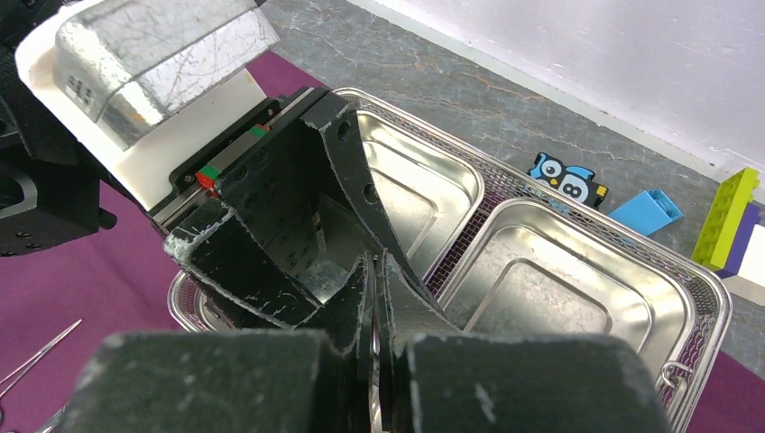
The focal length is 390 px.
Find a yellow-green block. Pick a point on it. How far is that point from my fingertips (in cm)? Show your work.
Where the fingertips would meet: pixel (376, 261), depth ~ 15.0 cm
Yellow-green block: pixel (734, 193), depth ~ 32.1 cm
Ahead = object depth - fingertip depth = 32.1 - 15.0 = 17.1 cm
Right of the fingertips ~ 29.5 cm
Down from the fingertips ~ -3.7 cm
Total distance = sqrt(ahead**2 + right**2 + down**2) = sqrt(17.1**2 + 29.5**2 + (-3.7)**2) = 34.3 cm
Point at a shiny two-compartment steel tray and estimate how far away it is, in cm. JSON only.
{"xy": [546, 270], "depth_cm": 33.9}
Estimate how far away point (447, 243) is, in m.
0.313
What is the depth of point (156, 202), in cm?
12.6
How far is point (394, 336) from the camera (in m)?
0.074
